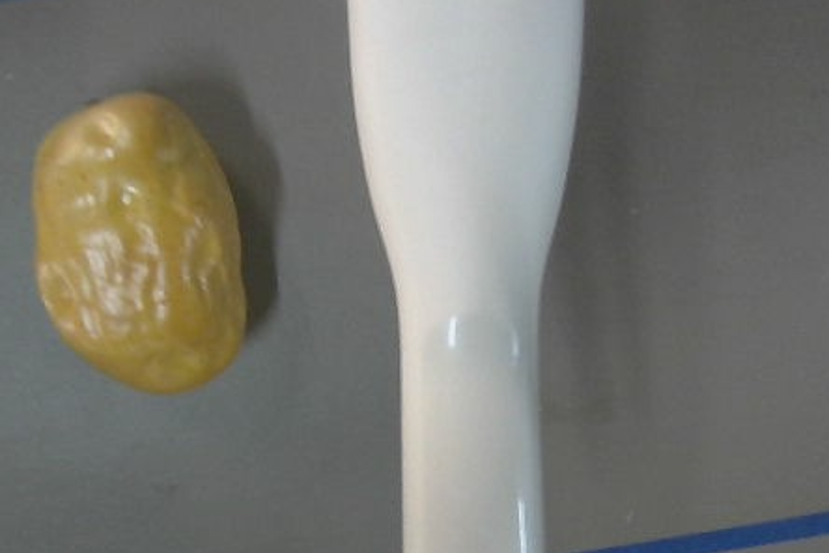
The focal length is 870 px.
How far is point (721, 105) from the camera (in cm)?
29.8
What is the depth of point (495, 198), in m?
0.148
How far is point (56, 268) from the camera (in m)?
0.244
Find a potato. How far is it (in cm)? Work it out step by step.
Position in the image: (135, 217)
Edges: (122, 96), (151, 392)
Apparent size = √((151 - 122)² + (392 - 96)²) = 297 px
Actual size ≈ 8.7 cm
Depth = focal length · actual size / apparent size = 870 · 8.7 / 297 = 25.5 cm
